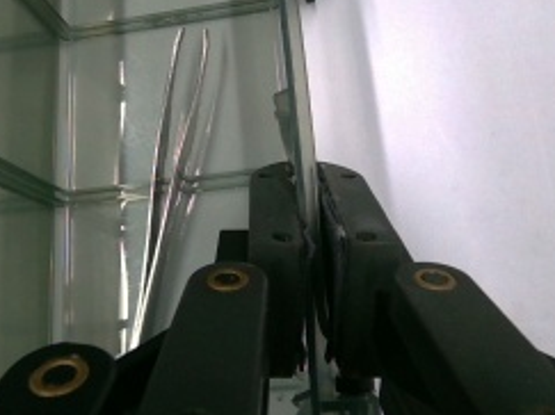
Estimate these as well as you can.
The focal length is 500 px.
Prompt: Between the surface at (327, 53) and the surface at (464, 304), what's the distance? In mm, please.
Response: 84 mm

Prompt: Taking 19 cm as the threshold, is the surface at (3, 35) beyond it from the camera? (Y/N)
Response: N

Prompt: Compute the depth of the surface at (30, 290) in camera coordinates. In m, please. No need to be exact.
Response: 0.11 m

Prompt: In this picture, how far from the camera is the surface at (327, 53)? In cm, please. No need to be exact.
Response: 13 cm

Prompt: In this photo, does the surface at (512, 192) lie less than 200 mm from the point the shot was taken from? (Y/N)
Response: Y

